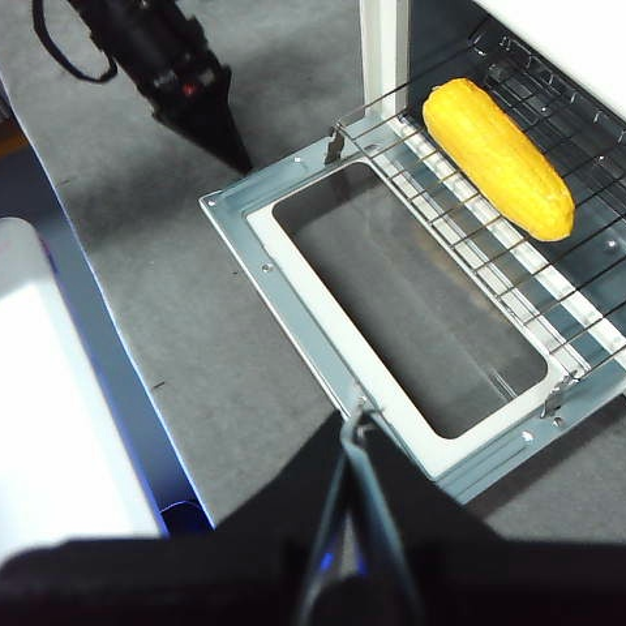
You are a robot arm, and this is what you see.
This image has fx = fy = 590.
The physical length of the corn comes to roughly 13.1 centimeters.
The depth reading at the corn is 37.7 centimeters.
